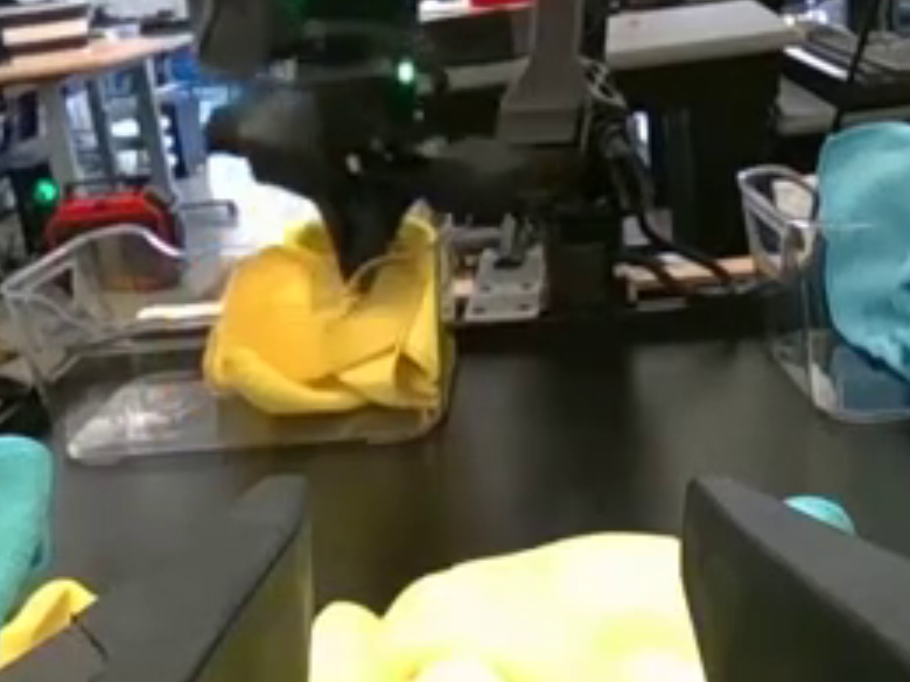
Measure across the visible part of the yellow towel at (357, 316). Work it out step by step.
Physical span ≈ 12.8 cm
Opposite edges: (213, 320), (444, 314)
Span in pixels = √((444 - 213)² + (320 - 314)²) = 231 px
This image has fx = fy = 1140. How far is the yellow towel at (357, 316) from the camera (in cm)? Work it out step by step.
Depth = focal length · physical span / span in pixels = 1140 · 12.8 / 231 = 63.2 cm
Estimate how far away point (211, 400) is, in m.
0.688
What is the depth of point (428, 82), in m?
0.572
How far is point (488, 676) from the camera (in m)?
0.301
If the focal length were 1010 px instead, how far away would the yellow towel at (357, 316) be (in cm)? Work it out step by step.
Depth = focal length · physical span / span in pixels = 1010 · 12.8 / 231 = 56.0 cm
